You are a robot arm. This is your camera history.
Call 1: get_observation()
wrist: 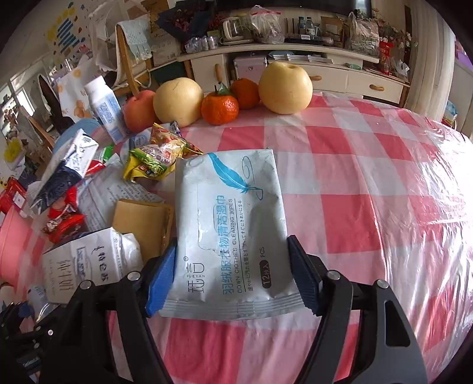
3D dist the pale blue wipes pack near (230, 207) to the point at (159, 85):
161.7 cm
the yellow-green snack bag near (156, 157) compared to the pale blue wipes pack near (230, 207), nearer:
the pale blue wipes pack
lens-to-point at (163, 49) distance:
102.5 cm
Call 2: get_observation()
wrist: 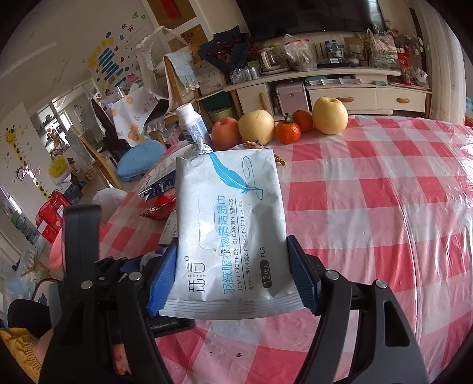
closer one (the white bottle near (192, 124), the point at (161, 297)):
the point at (161, 297)
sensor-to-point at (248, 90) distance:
123.9 cm
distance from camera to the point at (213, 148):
43.7 cm
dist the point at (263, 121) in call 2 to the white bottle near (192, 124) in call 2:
15.9 cm
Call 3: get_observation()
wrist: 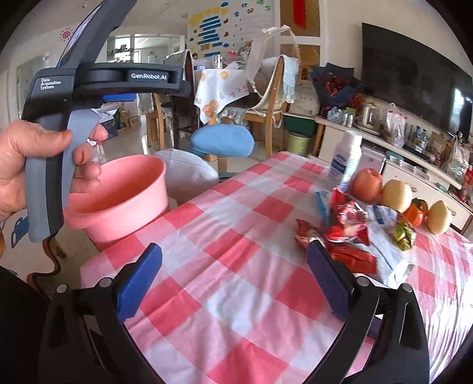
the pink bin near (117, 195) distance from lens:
36.3 cm
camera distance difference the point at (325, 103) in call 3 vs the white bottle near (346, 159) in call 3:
89.5 cm
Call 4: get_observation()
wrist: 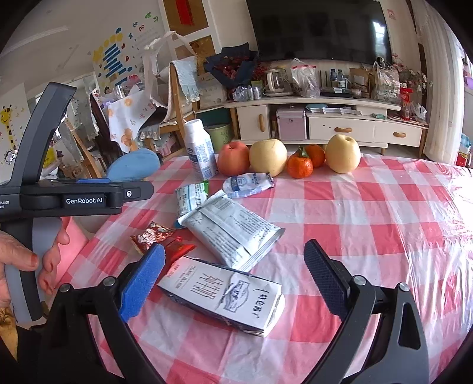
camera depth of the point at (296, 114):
117.2 cm
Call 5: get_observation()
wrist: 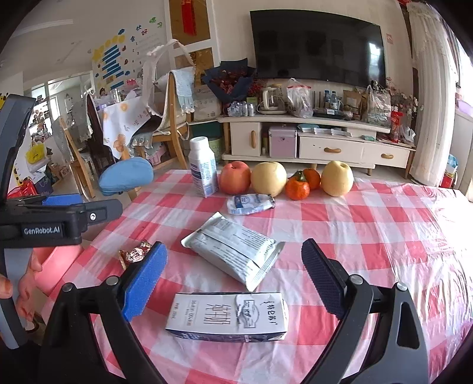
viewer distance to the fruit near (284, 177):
36.7 cm
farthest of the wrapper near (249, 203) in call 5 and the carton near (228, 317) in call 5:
the wrapper
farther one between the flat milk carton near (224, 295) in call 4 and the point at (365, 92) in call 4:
the point at (365, 92) in call 4
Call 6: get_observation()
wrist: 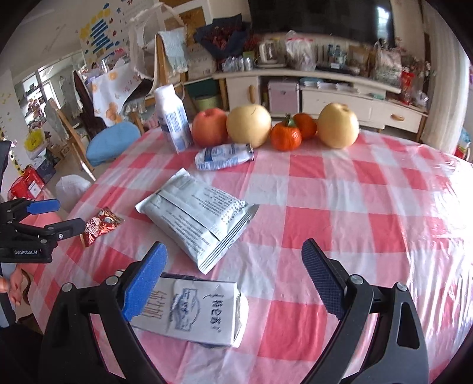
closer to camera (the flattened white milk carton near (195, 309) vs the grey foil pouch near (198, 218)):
the flattened white milk carton
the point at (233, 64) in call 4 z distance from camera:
118.0 cm
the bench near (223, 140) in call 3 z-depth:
70.3 cm
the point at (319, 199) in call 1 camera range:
14.9 cm
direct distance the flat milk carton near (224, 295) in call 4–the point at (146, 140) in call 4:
159.9 cm
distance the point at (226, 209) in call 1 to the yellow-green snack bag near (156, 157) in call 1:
9.4 cm
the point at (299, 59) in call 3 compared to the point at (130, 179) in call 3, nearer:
the point at (130, 179) in call 3
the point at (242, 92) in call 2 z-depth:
126.1 cm
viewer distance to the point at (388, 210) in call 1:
12.5 cm
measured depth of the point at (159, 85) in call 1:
127.7 cm
